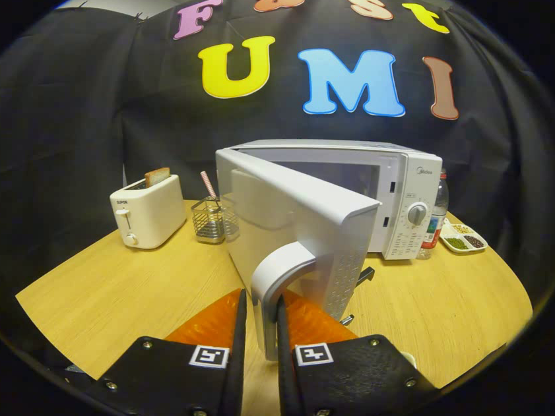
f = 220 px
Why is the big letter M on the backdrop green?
It's blue, not green.
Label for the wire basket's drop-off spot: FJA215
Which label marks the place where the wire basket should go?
The wire basket should go to the spot labelled FJA215.
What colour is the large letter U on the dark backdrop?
Yellow
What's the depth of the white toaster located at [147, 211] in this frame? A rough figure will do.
422 mm.
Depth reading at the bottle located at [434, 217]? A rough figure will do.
341 mm.
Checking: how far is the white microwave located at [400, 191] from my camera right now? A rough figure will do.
319 mm.
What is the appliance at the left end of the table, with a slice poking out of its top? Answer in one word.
Toaster
